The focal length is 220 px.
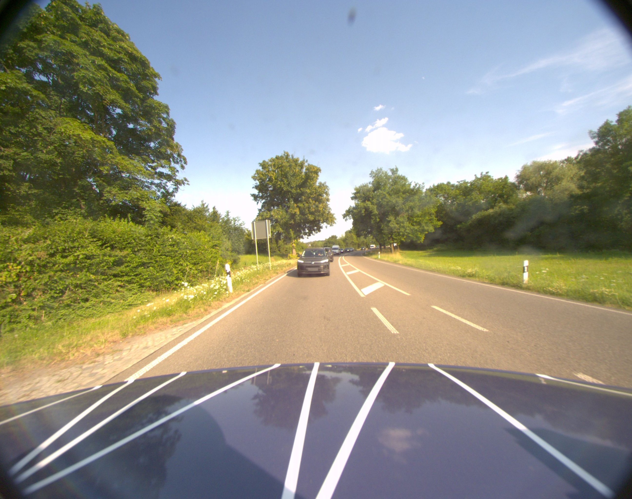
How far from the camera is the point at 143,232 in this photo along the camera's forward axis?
834 centimetres

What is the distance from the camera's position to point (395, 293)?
7.95 metres

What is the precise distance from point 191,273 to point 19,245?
19.0ft

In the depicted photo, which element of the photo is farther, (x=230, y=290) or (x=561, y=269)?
(x=561, y=269)

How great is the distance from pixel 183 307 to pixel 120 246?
3.40 metres

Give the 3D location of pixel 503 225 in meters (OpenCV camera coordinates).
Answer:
(31.93, -4.53, 38.00)

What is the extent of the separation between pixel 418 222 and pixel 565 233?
1875 cm

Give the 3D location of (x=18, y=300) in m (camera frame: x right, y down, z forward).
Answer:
(-6.82, 1.11, 5.07)

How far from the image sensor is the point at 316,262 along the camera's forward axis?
1197cm

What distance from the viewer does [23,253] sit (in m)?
5.05

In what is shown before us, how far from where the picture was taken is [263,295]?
827 cm

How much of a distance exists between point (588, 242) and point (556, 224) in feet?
13.3

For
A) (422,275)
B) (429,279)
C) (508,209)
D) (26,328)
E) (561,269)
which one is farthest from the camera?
(508,209)

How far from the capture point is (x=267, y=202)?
32817mm

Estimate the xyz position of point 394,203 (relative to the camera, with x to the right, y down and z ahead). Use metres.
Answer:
(11.81, -7.33, 33.84)

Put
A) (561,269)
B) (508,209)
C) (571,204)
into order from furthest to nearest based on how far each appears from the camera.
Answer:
(508,209), (571,204), (561,269)

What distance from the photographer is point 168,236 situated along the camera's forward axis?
32.8ft

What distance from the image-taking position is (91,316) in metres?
5.69

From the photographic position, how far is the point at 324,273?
11.9 meters

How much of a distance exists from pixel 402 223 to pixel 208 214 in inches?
1126

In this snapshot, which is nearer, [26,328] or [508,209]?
[26,328]

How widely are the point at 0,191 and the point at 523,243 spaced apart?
192ft

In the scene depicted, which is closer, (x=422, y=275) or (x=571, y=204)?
(x=422, y=275)
